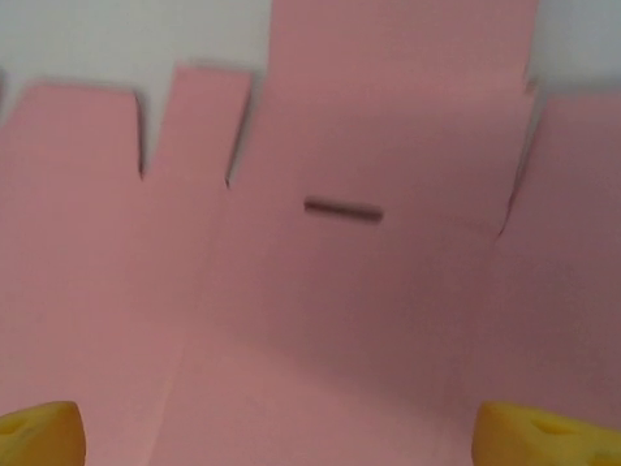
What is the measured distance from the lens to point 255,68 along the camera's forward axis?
7.85 inches

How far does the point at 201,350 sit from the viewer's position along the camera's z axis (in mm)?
183

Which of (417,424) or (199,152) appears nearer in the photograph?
(417,424)

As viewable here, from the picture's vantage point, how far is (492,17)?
0.571ft

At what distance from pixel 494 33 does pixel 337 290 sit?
0.331ft

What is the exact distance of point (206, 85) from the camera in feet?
0.67

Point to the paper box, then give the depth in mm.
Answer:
[314,307], 173 mm

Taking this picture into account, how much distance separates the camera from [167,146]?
205 mm

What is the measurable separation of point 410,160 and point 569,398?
8.5cm

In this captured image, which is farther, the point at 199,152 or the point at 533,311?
the point at 199,152

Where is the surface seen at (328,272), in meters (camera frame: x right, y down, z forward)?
(0.006, 0.013, 0.174)

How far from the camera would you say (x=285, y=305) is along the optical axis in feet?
0.58

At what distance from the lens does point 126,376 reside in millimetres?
190

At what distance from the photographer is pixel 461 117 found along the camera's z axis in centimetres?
17.0

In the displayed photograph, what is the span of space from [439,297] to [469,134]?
0.05 metres

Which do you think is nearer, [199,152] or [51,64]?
[199,152]

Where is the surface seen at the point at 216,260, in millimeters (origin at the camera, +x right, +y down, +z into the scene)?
(-35, 10, 188)

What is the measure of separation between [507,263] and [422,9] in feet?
0.31
